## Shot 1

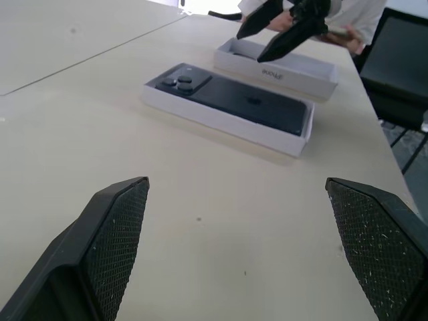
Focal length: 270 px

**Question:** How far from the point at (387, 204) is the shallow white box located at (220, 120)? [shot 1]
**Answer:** approximately 19.7 cm

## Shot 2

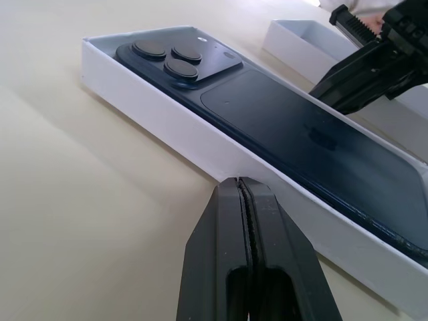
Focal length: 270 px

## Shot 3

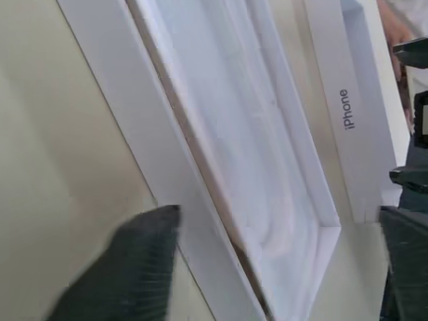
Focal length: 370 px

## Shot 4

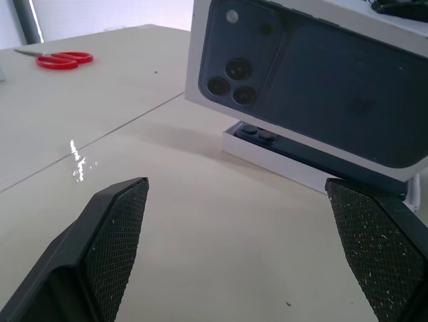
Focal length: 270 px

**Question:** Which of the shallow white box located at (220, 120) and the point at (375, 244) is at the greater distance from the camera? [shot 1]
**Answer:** the shallow white box located at (220, 120)

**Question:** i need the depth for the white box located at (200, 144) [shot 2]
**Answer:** approximately 10.3 cm

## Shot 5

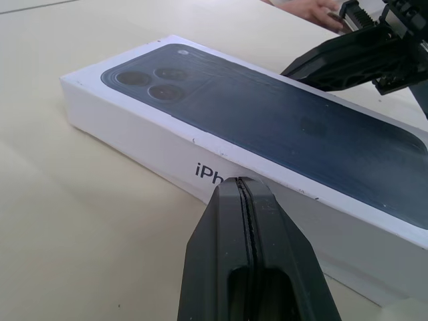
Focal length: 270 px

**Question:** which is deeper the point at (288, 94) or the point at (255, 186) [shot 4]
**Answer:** the point at (255, 186)

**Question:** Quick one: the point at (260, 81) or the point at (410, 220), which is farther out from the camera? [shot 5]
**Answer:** the point at (260, 81)

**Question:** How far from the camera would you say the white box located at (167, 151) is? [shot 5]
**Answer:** approximately 11.2 cm

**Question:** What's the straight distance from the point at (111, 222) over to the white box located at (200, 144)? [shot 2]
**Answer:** approximately 4.3 cm

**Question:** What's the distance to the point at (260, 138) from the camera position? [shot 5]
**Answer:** approximately 11.0 cm

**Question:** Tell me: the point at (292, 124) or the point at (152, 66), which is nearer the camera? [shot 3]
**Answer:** the point at (152, 66)

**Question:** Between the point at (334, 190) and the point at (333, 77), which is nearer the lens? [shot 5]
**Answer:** the point at (334, 190)

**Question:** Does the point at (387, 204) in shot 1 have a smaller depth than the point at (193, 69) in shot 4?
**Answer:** yes

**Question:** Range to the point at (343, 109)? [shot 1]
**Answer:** approximately 36.6 cm

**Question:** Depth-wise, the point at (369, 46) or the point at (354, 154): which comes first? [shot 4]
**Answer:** the point at (369, 46)

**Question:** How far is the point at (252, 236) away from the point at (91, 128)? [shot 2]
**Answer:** approximately 9.0 cm

